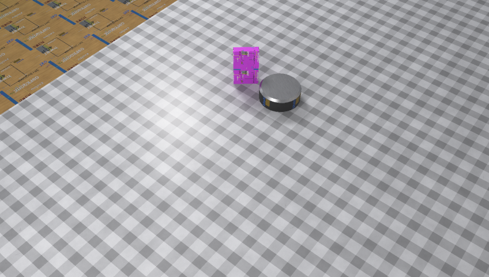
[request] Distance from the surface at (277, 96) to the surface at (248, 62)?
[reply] 9.5 cm
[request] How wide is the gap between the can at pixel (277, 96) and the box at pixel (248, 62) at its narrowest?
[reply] 2.0 cm
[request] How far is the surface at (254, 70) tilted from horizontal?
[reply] 90 deg
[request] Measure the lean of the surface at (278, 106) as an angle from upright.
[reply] 0 deg
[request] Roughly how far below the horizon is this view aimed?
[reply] 49 deg
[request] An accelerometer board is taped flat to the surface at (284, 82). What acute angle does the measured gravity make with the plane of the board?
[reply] 90 deg
